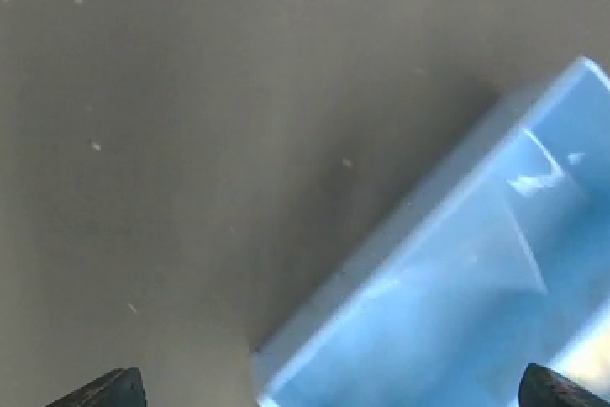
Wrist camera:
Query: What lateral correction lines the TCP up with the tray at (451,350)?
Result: It comes to 58 mm to the right.
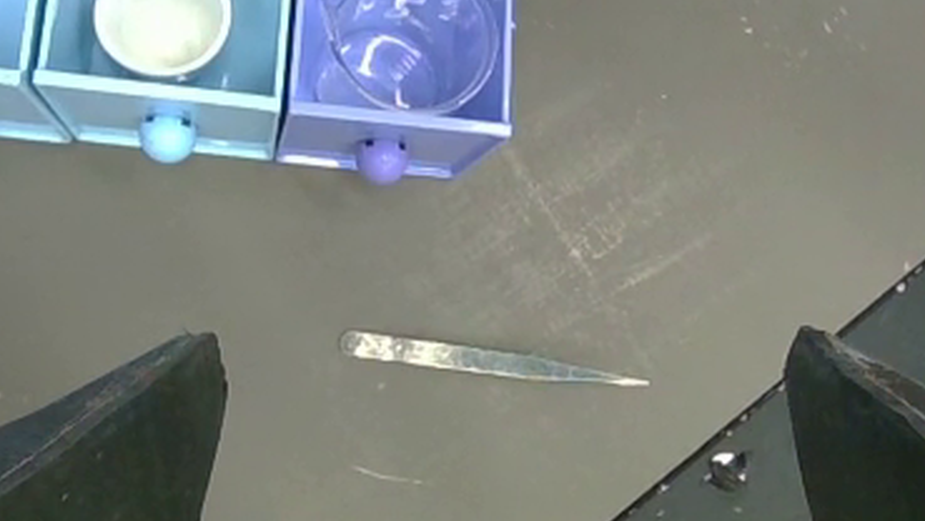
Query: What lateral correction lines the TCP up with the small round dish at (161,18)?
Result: It comes to 120 mm to the left.
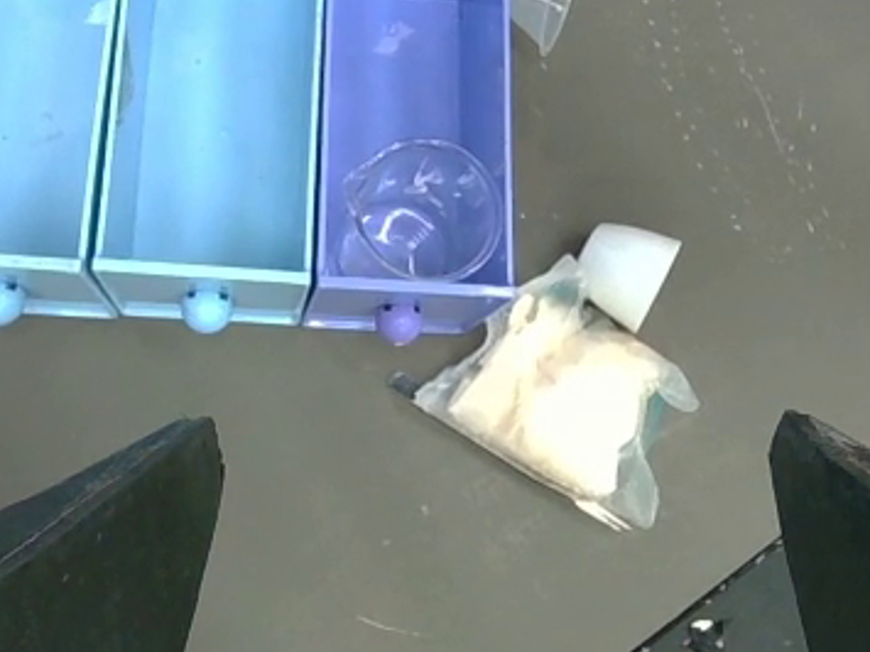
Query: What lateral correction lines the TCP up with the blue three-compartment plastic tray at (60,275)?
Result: It comes to 148 mm to the left.
